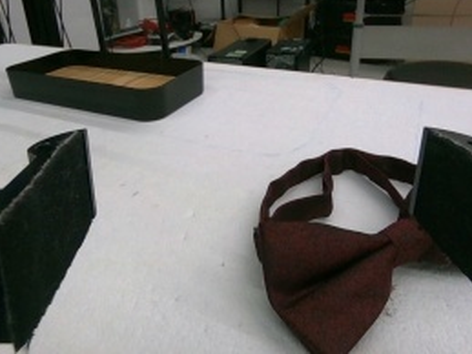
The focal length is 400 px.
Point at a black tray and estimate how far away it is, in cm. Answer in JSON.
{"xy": [143, 103], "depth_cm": 33.8}
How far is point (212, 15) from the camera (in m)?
3.476
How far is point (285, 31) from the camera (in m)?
2.569
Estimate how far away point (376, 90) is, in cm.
38.6
